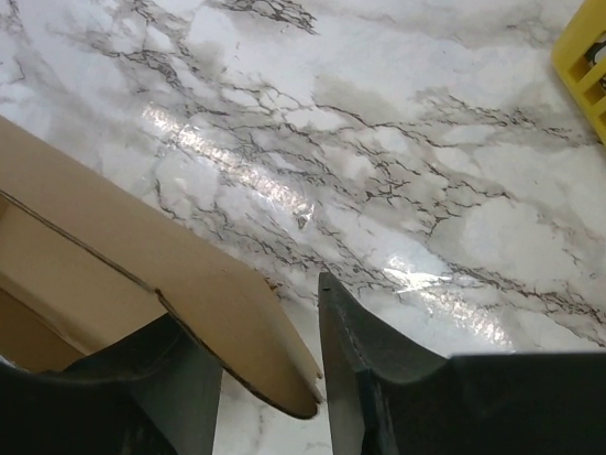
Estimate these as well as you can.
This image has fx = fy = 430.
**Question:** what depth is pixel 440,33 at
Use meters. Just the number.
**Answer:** 0.26

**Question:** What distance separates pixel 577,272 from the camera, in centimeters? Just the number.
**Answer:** 24

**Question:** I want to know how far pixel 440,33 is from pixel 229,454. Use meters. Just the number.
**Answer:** 0.28

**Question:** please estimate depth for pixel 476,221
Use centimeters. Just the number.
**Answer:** 25

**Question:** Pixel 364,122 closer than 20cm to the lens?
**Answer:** No.

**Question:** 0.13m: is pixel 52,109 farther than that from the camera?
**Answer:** Yes.

